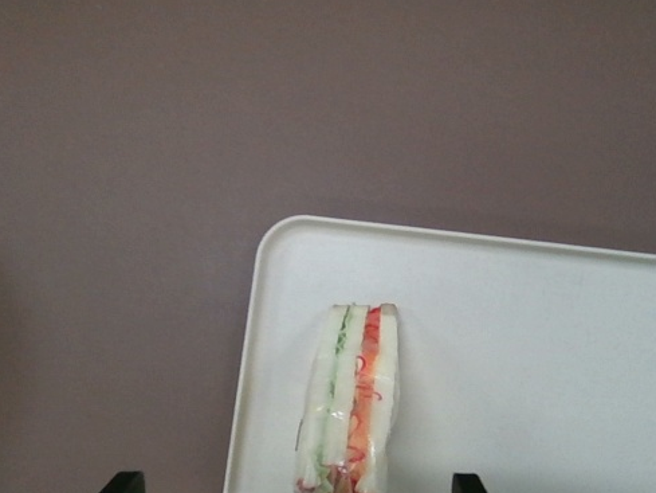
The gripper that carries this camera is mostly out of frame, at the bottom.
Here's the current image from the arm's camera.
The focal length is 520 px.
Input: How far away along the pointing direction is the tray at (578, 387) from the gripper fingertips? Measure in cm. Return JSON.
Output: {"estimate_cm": 19.0}
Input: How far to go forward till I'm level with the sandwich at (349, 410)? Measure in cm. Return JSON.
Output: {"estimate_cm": 14.9}
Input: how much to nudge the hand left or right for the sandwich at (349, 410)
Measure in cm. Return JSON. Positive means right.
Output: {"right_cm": 1.8}
